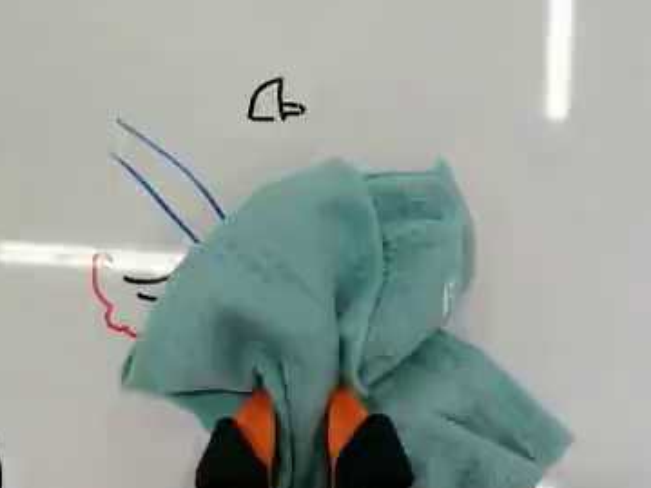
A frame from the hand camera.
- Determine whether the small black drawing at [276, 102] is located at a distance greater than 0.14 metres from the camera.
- yep
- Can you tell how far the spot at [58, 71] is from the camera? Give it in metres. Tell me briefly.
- Its depth is about 0.238 metres.
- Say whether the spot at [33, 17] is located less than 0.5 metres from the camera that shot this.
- yep
